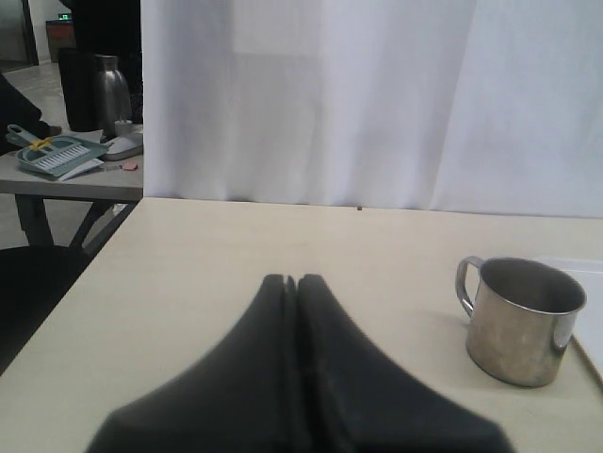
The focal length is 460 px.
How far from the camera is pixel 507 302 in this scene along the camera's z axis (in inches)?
14.57

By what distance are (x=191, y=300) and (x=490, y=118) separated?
45.7 cm

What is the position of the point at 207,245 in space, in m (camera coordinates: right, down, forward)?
(-0.117, 0.051, 0.590)

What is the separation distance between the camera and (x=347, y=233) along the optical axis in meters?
0.631

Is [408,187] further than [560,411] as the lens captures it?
Yes

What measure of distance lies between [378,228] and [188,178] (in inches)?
11.48

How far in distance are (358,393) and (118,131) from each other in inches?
41.66

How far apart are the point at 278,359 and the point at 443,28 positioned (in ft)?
1.962

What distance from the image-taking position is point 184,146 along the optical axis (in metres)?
0.677

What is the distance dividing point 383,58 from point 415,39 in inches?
1.79

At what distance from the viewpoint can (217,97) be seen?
640 millimetres

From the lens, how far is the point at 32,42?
379.2 centimetres

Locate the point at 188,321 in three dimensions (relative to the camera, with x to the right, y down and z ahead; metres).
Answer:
(-0.108, 0.113, 0.455)

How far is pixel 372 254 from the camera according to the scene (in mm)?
584

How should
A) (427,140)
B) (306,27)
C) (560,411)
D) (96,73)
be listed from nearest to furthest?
(560,411) → (306,27) → (427,140) → (96,73)

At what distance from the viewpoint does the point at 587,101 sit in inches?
24.51

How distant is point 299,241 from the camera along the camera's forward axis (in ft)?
1.993

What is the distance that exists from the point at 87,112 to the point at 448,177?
2.598ft

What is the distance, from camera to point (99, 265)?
0.541 metres

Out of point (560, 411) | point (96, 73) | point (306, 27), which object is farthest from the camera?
point (96, 73)

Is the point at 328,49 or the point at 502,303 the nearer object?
the point at 502,303

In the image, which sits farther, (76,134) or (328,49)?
(76,134)

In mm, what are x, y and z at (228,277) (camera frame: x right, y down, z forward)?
(-81, 82, 525)
